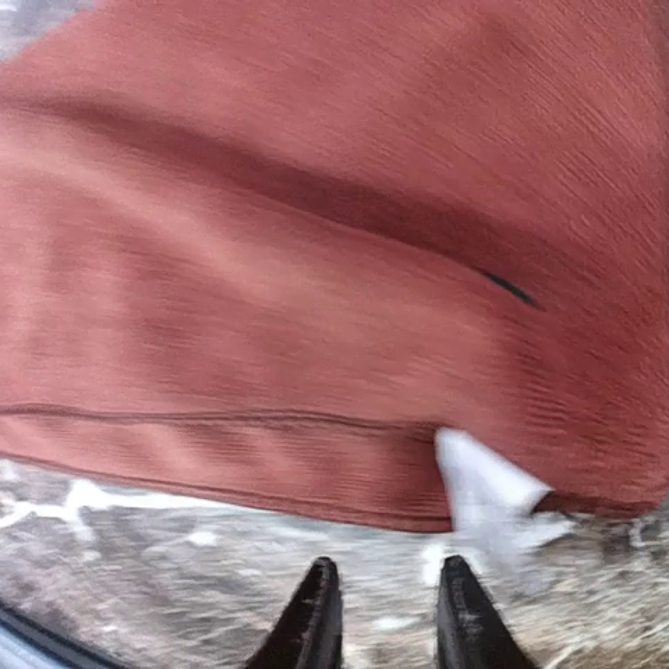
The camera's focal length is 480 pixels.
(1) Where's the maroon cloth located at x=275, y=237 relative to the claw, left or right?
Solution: Left
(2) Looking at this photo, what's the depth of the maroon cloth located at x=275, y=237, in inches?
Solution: 3.9 in
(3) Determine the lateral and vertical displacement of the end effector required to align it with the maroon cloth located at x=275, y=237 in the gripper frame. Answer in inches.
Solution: Left: 1.0 in / up: 2.5 in
